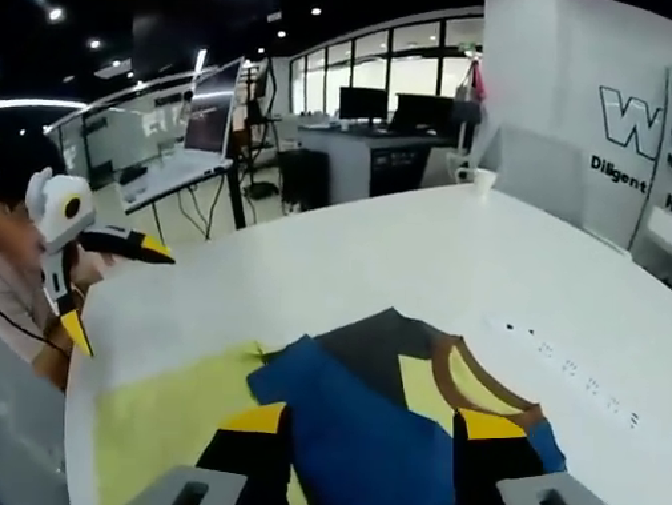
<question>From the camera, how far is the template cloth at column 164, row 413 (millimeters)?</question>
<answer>215 mm</answer>
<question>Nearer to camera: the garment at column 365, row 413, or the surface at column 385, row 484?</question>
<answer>The surface at column 385, row 484</answer>
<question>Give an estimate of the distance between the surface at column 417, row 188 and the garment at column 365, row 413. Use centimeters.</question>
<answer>231 cm</answer>
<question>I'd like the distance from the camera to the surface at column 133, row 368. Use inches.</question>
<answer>10 in</answer>
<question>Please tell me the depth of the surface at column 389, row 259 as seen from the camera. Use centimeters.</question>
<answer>46 cm</answer>
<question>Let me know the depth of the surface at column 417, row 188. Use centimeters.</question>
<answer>232 cm</answer>
